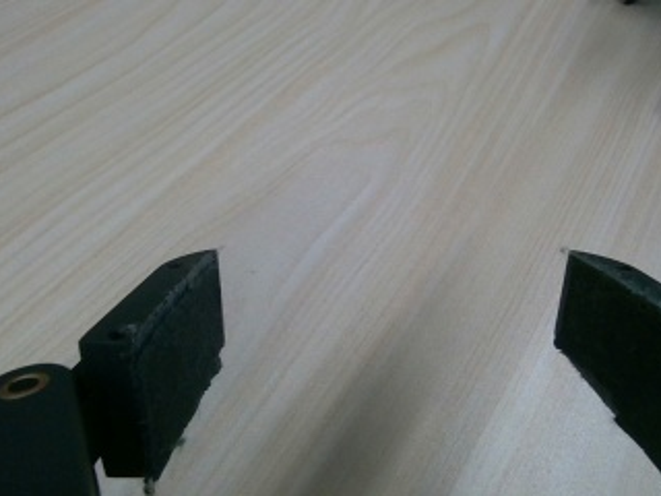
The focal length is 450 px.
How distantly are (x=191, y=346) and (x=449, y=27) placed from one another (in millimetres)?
223

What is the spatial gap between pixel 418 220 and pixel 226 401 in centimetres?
9.6

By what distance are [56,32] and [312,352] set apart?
0.199 meters

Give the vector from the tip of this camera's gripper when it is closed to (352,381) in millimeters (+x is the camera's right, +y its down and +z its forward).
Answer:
(-8, 36, 32)

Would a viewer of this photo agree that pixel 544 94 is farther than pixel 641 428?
Yes

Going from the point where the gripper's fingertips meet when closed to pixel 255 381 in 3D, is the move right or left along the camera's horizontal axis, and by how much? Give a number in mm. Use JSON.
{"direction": "left", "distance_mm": 39}

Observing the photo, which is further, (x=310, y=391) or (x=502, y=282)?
(x=502, y=282)

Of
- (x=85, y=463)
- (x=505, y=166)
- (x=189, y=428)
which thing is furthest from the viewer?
(x=505, y=166)

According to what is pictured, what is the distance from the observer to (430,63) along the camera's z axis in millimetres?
221

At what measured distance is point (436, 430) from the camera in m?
0.138

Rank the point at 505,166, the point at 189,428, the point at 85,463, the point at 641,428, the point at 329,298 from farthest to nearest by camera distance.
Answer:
the point at 505,166
the point at 329,298
the point at 189,428
the point at 641,428
the point at 85,463

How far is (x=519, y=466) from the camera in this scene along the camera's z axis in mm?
134

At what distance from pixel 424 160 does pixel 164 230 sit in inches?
4.28

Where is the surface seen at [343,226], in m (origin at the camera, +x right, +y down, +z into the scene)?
(0.005, -0.008, 0.173)

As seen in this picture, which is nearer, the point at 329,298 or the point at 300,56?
the point at 329,298

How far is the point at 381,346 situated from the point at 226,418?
54mm

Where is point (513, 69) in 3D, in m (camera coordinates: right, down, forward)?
(0.093, -0.091, 0.222)

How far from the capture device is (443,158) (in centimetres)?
19.1

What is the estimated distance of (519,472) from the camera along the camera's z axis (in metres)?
0.133

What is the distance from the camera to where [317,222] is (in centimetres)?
17.3

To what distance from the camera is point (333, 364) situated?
147 mm

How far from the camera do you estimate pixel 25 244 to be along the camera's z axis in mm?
164

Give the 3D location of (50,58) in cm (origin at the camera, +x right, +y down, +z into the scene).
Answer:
(-12.8, -8.7, 21.0)

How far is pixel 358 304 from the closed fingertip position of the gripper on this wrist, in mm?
47

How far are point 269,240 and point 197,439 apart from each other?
7.0 cm

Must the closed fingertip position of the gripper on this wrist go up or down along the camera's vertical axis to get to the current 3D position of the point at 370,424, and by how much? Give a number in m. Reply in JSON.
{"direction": "down", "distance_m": 0.047}

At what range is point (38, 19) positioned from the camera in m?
0.223
